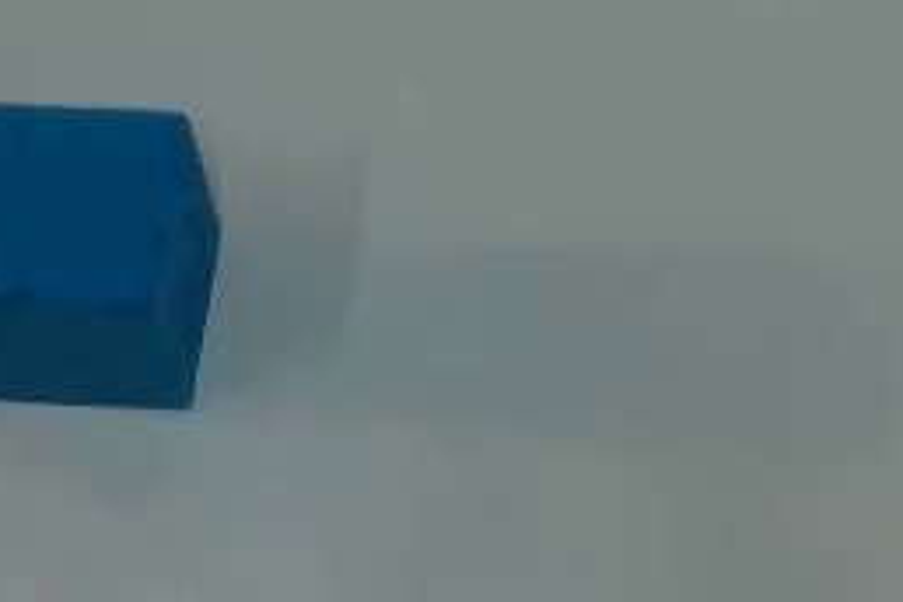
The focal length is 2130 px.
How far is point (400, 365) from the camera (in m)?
0.49
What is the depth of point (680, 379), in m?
0.48
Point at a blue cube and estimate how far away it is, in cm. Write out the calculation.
Position in the image: (75, 253)
Opposite edges: (64, 404), (79, 110)
Size in pixels = √((79 − 64)² + (404 − 110)²) = 294 px
Real size ≈ 6.7 cm
Distance = focal length × real size / size in pixels = 2130 × 6.7 / 294 = 48.5 cm
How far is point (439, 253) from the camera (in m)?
0.50
